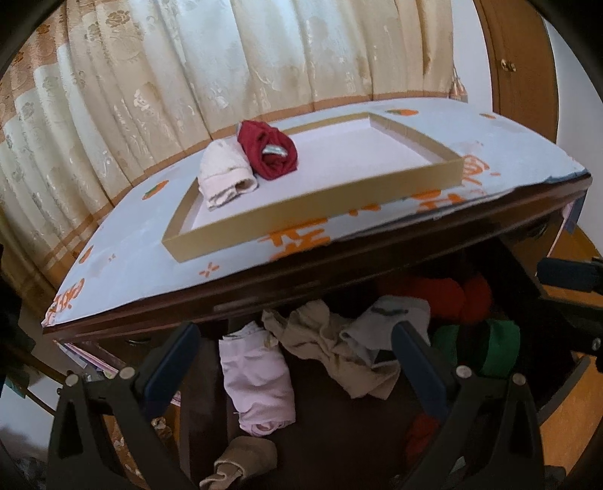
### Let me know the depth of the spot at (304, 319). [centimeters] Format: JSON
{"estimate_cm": 22.0}

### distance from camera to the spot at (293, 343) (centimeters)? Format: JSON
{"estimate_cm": 21.6}

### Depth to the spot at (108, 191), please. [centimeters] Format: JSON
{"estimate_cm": 44.8}

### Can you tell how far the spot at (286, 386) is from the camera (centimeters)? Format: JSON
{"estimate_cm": 20.4}

